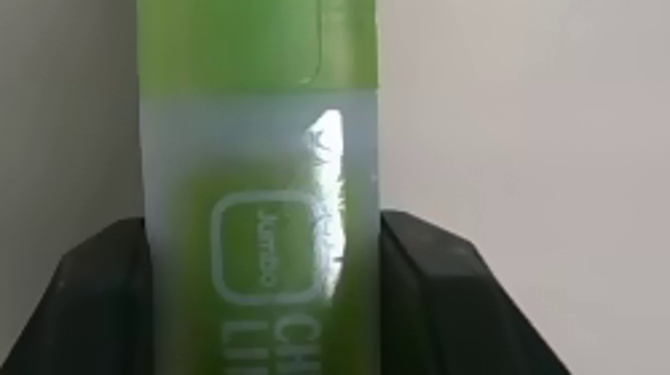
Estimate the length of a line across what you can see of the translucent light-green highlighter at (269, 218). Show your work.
True size ≈ 2.4 cm
Endpoints: (149, 222), (380, 216)
Size in the image = sqrt((380 - 149)^2 + (222 - 216)^2) = 231 px
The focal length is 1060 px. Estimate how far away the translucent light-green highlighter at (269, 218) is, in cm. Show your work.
Depth = focal length * true size / size in the image = 1060 * 2.4 / 231 = 11.0 cm
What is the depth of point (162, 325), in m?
0.111
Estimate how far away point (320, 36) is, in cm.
10.7
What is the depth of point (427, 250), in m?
0.109
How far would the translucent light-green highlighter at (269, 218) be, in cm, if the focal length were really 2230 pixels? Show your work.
Depth = focal length * true size / size in the image = 2230 * 2.4 / 231 = 23.2 cm
